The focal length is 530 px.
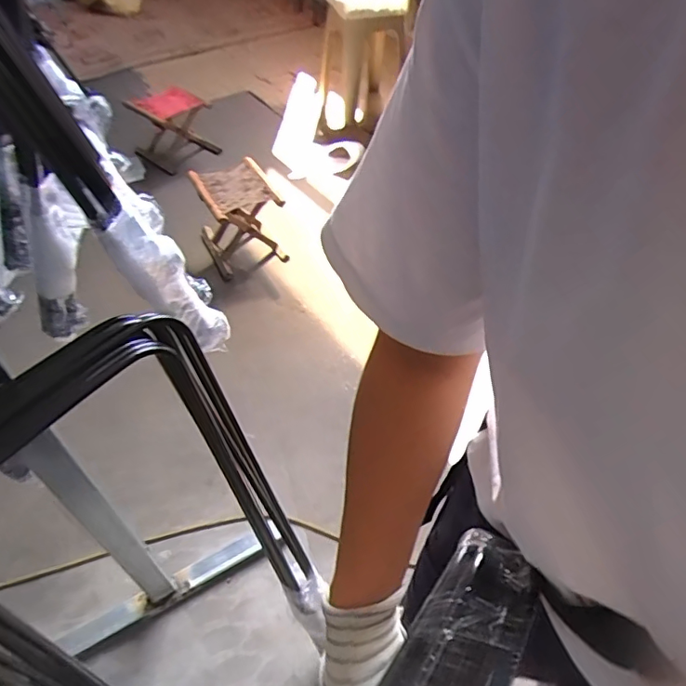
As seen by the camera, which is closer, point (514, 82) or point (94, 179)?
point (514, 82)

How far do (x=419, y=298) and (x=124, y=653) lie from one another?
1.128 meters

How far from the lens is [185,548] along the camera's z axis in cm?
121.7

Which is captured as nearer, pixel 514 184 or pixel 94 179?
pixel 514 184

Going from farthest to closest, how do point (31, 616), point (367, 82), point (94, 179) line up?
point (367, 82)
point (31, 616)
point (94, 179)

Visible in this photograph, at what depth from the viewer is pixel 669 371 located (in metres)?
0.163

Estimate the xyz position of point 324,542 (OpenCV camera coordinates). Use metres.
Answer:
(-0.042, 0.461, 1.233)

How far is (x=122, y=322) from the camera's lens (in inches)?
23.90

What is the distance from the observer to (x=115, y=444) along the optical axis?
4.540 feet

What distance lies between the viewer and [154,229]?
2.296 feet

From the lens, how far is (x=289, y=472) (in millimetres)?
1369

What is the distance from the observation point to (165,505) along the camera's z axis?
134.0 cm

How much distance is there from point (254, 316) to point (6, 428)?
1247mm

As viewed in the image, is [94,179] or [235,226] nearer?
[94,179]

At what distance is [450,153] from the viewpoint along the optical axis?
0.207 meters

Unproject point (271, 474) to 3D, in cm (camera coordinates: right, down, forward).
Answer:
(-18.1, 33.4, 135.5)

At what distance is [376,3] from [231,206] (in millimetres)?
1162

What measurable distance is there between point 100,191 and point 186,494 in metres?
0.931

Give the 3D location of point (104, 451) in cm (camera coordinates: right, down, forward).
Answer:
(-61.0, 27.7, 136.5)

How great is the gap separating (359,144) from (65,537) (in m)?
1.846

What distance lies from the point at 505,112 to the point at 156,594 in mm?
1193

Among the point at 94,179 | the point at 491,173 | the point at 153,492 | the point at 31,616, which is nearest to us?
the point at 491,173

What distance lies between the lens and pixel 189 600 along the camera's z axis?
113.6 centimetres
